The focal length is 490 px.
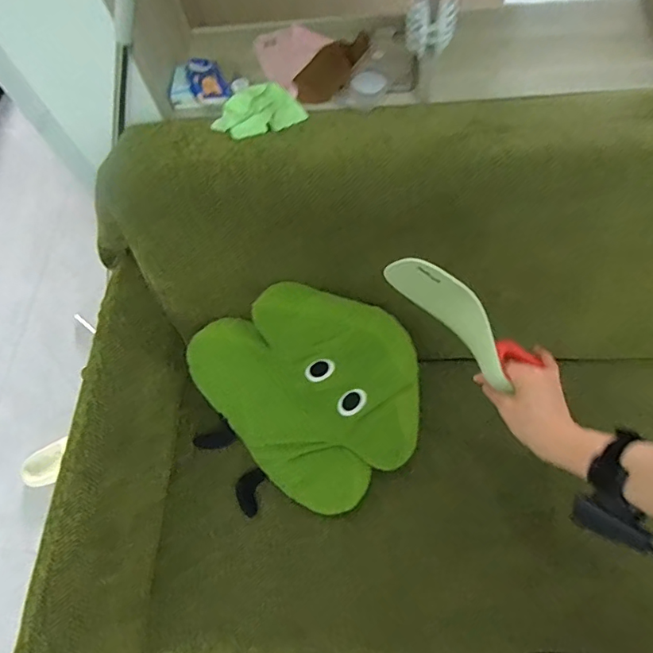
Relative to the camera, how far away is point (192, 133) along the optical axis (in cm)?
76.2

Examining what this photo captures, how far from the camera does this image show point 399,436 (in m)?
0.89

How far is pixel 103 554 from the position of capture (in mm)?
736

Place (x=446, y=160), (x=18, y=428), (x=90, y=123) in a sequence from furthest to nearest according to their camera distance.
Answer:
(x=18, y=428) > (x=90, y=123) > (x=446, y=160)

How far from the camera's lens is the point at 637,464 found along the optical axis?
432 mm

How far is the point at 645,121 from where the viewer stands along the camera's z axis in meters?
0.67

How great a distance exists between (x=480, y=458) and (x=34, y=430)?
134.1cm

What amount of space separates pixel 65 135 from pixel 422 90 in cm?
61.1

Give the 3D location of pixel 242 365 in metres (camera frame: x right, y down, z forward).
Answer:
(-0.147, 0.067, 0.861)

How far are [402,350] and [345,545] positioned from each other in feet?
1.22

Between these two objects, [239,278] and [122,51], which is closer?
[122,51]

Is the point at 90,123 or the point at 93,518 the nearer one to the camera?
the point at 93,518

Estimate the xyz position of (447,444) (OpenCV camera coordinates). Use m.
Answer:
(0.231, 0.225, 0.939)

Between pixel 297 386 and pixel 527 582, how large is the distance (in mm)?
515

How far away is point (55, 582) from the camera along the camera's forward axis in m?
0.70

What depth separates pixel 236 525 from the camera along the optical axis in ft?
2.95

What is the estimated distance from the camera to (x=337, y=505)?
86.8cm

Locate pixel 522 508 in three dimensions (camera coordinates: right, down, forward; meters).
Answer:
(0.349, 0.323, 0.877)

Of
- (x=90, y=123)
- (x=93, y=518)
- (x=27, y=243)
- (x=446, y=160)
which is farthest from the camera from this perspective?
(x=27, y=243)

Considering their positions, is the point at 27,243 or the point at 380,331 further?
the point at 27,243

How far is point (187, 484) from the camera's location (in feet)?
3.02

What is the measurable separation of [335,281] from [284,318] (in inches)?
4.41

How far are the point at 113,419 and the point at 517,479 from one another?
0.70 meters
